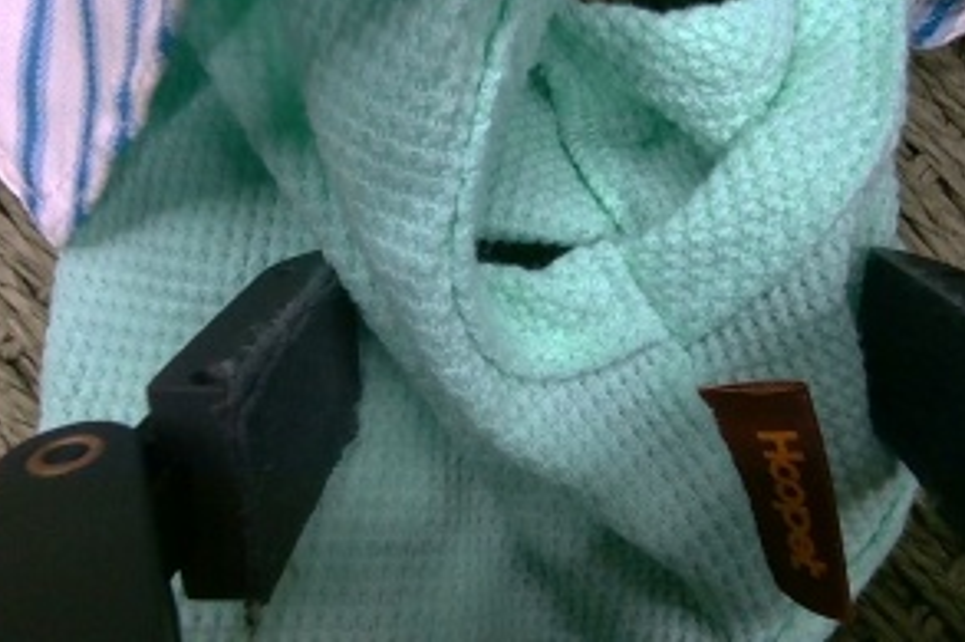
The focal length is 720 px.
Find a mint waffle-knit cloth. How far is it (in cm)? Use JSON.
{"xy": [413, 110], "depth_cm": 7.6}
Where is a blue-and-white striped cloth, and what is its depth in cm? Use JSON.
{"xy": [41, 110], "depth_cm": 9.3}
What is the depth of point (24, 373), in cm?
11.6
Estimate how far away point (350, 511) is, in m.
0.090
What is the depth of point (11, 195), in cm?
11.6
